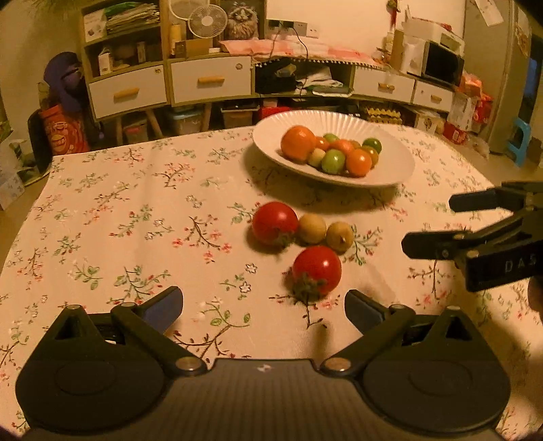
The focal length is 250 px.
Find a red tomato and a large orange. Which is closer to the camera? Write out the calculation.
Red tomato: at (274, 221), depth ≈ 20.4 cm
Large orange: at (298, 143), depth ≈ 26.6 cm
Compare the depths: 20.4 < 26.6
Closer: red tomato
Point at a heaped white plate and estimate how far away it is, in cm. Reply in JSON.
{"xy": [394, 167], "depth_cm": 28.0}
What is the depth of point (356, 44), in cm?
117.8
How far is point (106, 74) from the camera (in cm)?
79.2
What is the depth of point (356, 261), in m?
0.21
